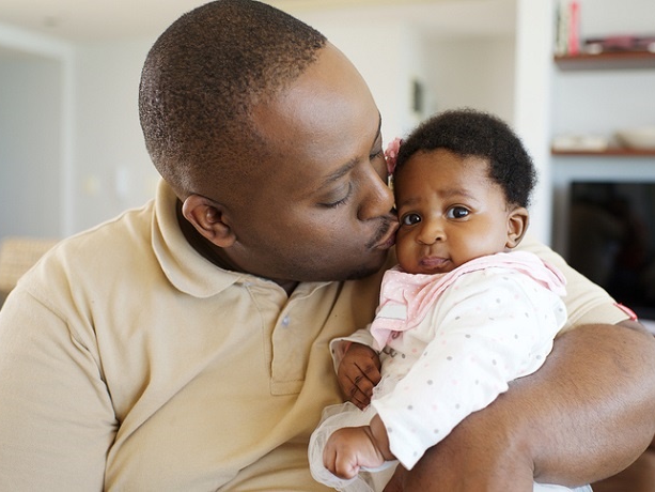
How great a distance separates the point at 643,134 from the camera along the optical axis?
3784 millimetres

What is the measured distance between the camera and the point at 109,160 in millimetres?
6202

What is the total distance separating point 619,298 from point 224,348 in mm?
3296

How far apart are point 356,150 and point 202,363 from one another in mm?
359

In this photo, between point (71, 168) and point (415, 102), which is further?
point (71, 168)

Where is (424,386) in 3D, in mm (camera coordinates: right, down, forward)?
(104, 150, 803)

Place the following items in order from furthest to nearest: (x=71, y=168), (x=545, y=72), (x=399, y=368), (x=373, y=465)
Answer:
(x=71, y=168) > (x=545, y=72) > (x=399, y=368) > (x=373, y=465)

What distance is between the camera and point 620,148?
152 inches

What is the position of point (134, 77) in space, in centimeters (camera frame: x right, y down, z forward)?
(-157, -136, 613)

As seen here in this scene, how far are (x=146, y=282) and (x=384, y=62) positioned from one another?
14.5 ft

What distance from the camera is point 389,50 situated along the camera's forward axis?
522 cm

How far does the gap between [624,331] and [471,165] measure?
0.31m

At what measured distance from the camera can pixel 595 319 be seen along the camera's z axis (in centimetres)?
108

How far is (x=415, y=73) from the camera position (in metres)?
5.43

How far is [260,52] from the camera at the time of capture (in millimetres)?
946

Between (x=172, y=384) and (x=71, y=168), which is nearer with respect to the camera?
(x=172, y=384)

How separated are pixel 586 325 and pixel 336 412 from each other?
0.37 metres

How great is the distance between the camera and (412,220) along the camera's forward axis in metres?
1.09

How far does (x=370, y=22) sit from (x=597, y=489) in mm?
4490

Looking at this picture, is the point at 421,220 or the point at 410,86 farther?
the point at 410,86

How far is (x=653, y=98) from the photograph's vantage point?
4.03 m

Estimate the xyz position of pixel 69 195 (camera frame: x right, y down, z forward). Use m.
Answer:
(-2.18, -0.43, 6.41)

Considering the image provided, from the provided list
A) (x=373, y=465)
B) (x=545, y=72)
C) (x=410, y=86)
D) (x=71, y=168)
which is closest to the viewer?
(x=373, y=465)
